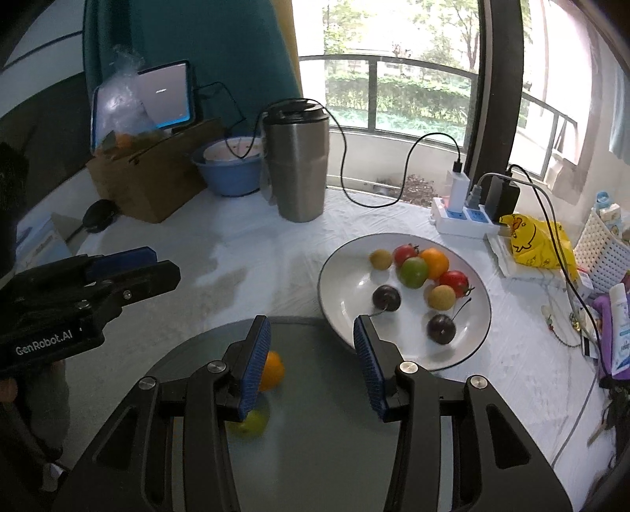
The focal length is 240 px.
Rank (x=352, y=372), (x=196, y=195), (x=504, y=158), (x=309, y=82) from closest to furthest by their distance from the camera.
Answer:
1. (x=352, y=372)
2. (x=504, y=158)
3. (x=196, y=195)
4. (x=309, y=82)

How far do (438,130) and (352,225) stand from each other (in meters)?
1.65

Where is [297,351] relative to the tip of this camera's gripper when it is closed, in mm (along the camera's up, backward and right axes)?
(-47, -74, -13)

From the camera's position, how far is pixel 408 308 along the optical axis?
0.740 feet

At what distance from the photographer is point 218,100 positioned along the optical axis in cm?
43.3

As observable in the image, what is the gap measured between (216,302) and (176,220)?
211mm

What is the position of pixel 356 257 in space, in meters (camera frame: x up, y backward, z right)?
(0.000, -0.268, 0.051)

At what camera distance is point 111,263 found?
127 millimetres

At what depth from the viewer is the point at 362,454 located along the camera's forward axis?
13.1cm

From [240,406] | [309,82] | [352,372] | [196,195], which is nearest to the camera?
[240,406]

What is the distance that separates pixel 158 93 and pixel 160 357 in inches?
19.72

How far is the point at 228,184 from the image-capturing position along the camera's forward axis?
1.248 feet

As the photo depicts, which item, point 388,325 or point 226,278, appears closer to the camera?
point 388,325

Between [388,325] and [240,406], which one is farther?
[388,325]

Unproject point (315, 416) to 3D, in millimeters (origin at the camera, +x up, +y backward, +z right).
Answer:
(-122, -158, 3)

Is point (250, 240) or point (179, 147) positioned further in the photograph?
point (179, 147)

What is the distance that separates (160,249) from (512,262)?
19.71 inches

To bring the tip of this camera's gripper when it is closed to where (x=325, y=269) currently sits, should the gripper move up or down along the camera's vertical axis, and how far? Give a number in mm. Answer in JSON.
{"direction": "up", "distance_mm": 24}

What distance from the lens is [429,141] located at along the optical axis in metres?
1.50

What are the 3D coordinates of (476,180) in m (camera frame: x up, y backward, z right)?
(0.143, -0.355, 0.304)

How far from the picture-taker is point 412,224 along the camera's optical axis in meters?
0.35

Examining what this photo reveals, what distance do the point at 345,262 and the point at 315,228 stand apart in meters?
0.10

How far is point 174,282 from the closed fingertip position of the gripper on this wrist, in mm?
89

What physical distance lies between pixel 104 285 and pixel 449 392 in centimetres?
15.5

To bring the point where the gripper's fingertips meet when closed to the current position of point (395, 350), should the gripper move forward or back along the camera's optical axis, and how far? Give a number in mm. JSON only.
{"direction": "back", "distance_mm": 42}

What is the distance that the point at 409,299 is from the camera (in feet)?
0.77

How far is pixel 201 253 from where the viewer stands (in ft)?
1.00
